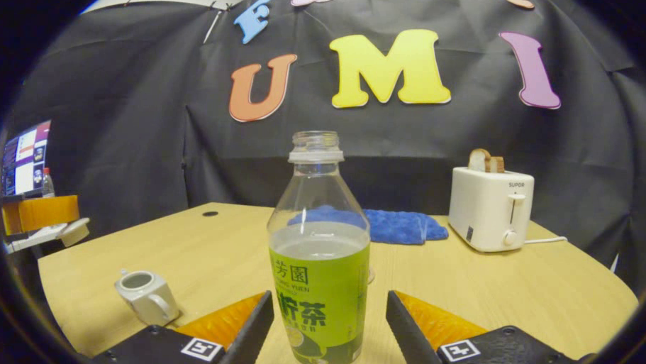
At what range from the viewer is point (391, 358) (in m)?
0.135

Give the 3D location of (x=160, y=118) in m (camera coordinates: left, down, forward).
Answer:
(0.757, -0.350, 0.816)

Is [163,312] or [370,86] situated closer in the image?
[163,312]

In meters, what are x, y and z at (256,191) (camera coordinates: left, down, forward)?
(0.248, 0.040, 0.816)

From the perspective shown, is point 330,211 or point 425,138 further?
point 425,138

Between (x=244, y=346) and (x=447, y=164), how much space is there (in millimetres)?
604

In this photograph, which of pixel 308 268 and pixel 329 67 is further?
pixel 329 67

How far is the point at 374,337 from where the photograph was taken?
17.2 centimetres

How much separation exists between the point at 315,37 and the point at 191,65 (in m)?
0.754

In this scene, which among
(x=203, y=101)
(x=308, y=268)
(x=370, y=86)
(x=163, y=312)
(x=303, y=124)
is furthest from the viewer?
(x=203, y=101)

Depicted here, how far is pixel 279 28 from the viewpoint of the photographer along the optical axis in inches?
30.67

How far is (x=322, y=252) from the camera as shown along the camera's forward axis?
107 mm

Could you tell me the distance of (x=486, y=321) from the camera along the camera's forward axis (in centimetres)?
15.4

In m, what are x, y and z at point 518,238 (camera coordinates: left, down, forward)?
(-0.356, 0.111, 0.287)

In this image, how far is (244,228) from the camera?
1.768 feet

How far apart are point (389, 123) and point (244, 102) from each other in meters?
0.577

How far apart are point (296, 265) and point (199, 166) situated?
3.322 feet

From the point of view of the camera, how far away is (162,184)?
832 mm

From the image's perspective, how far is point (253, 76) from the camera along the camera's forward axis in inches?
32.18

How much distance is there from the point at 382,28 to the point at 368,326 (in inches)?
34.71

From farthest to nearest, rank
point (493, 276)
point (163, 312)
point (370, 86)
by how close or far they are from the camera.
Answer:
point (370, 86) > point (493, 276) > point (163, 312)

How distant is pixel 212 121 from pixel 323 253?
38.67 inches

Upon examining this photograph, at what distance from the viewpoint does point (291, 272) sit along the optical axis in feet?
0.359
